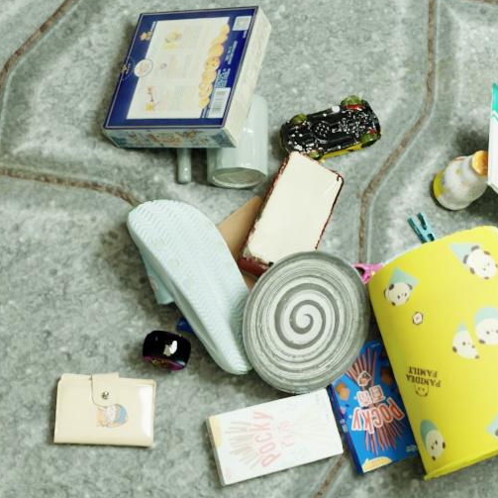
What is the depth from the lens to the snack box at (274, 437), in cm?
112.4
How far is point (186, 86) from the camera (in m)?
1.122
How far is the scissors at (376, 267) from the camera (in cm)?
122.6
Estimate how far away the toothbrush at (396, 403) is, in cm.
119.0
